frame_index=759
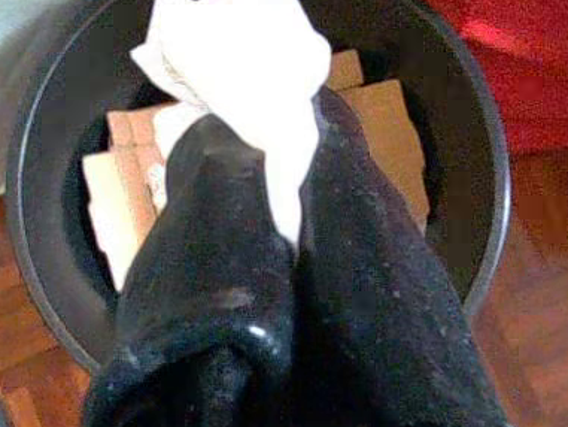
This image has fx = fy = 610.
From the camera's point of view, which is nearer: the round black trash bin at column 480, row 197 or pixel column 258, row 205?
pixel column 258, row 205

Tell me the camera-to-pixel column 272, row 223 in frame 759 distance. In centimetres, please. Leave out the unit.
6.0

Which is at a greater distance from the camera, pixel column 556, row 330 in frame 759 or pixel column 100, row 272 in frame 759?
pixel column 556, row 330 in frame 759

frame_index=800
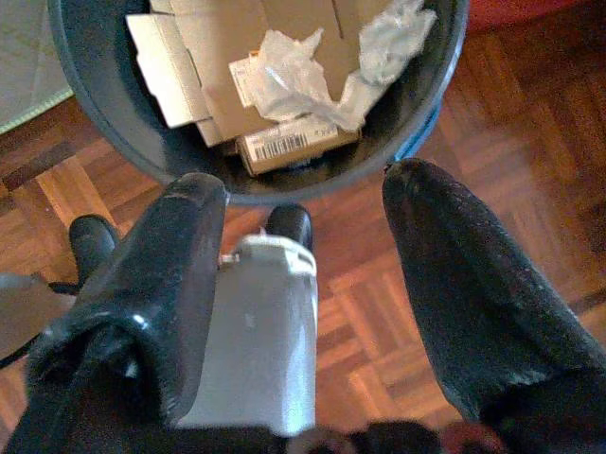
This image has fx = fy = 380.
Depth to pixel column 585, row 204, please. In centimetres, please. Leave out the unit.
55.7

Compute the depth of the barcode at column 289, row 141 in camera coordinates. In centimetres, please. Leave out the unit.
33.3

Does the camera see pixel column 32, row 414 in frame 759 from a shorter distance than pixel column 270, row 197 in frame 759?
Nope.

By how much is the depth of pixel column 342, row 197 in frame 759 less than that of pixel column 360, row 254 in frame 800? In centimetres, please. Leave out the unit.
51.0

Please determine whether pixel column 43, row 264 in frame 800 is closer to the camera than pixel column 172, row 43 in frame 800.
Nope.

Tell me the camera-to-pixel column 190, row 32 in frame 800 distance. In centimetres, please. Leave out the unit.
32.1

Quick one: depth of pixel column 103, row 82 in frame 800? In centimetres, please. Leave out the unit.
26.8

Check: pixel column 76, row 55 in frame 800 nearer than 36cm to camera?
Yep.

